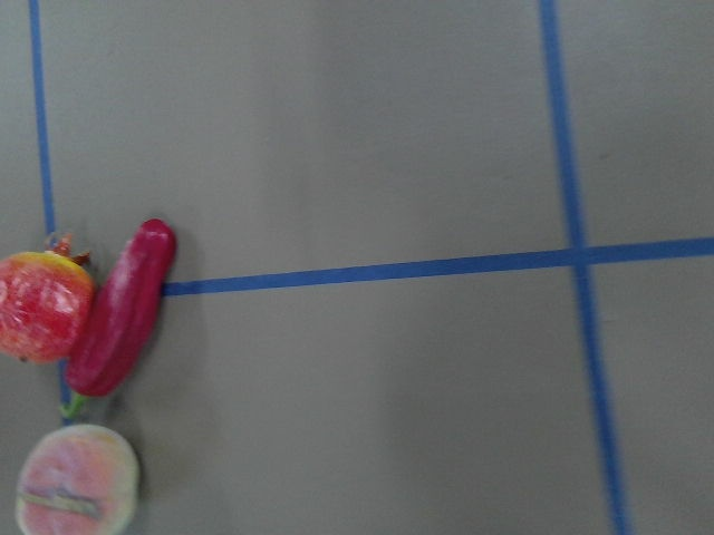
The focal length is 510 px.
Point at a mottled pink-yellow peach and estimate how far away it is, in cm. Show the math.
Position in the image: (78, 484)
Edges: (19, 479), (137, 479)
Size in pixels = 137 - 19 = 118 px
True size ≈ 7.9 cm
Distance = focal length · true size / size in pixels = 510 · 7.9 / 118 = 34.1 cm
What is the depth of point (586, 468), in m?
0.299
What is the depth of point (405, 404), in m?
0.332
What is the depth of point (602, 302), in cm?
29.7
